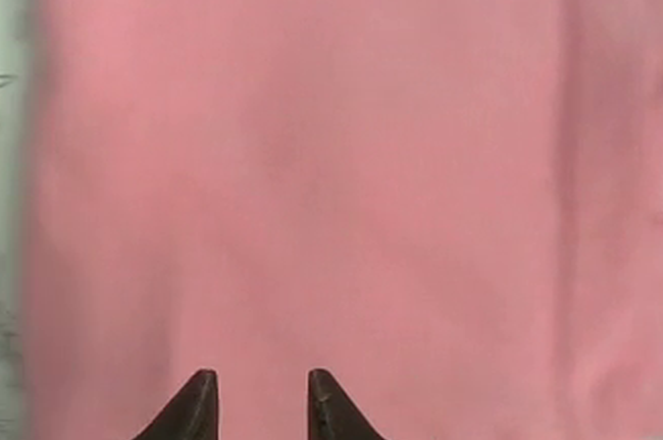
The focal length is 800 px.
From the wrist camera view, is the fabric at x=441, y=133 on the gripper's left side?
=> no
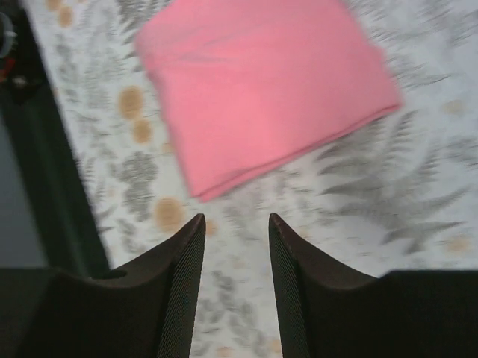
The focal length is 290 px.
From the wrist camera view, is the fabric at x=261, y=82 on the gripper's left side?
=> no
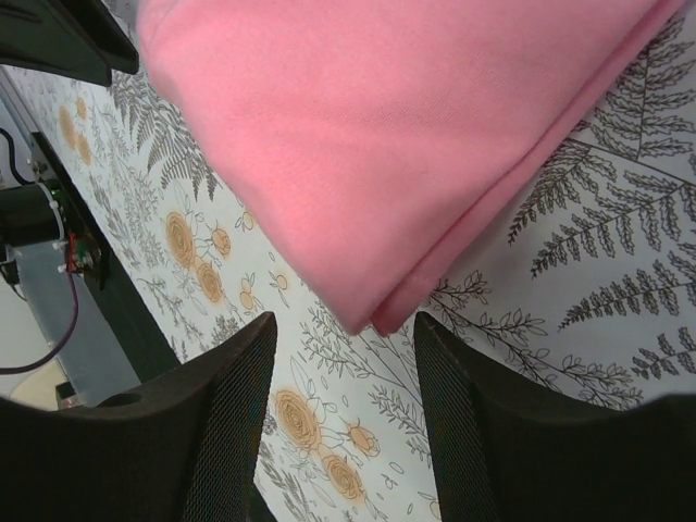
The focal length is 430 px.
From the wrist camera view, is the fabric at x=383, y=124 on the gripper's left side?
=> no
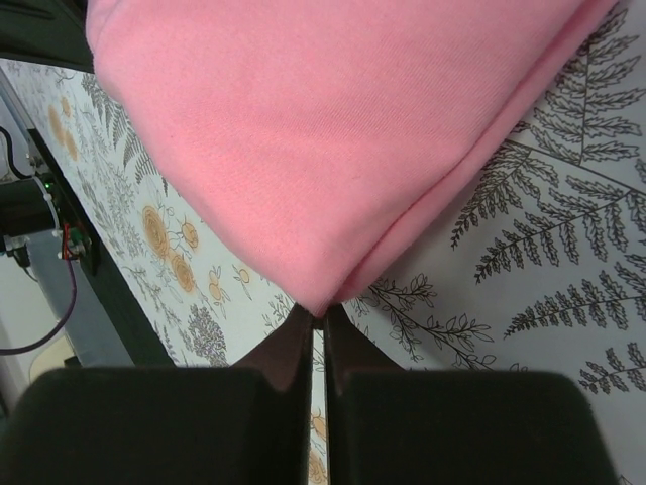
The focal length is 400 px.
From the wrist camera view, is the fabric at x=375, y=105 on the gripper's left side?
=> no
